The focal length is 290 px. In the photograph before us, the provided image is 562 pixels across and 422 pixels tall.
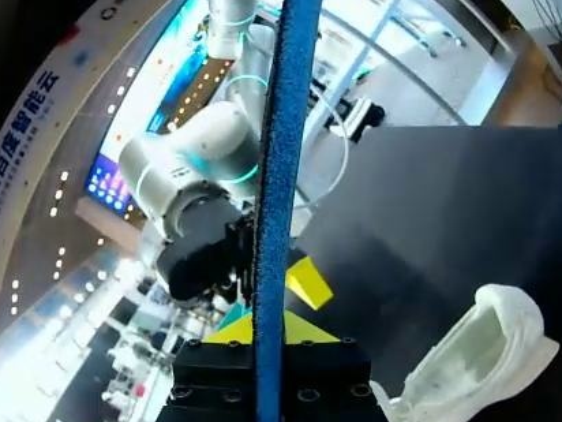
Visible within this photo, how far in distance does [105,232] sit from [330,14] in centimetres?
687.8

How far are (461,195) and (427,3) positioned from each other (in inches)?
75.62

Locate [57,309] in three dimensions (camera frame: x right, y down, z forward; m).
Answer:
(-4.909, 2.239, 4.722)

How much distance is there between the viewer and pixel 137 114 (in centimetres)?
585.7

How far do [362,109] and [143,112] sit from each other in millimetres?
5136

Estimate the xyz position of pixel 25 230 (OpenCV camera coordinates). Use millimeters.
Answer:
(-5514, 473, 4414)

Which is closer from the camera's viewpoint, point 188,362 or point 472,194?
point 188,362

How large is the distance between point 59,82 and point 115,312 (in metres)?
5.100

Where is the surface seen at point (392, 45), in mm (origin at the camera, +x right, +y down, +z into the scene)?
(1524, -2212, 3239)

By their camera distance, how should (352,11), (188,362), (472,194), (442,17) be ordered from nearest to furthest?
1. (188,362)
2. (472,194)
3. (442,17)
4. (352,11)

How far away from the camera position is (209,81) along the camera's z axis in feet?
19.466

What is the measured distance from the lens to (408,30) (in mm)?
2472

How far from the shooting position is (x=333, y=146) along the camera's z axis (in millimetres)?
3577

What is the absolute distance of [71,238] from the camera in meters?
5.780

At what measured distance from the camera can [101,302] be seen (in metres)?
5.325

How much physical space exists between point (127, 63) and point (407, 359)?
6.962m

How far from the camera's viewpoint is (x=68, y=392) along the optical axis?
11.637 feet

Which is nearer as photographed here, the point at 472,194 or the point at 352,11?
the point at 472,194

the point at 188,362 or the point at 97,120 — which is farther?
the point at 97,120

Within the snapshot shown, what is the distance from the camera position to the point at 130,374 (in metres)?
4.424

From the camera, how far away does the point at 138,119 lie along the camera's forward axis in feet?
19.398

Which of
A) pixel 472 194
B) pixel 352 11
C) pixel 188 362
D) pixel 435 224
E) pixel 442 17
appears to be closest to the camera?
pixel 188 362
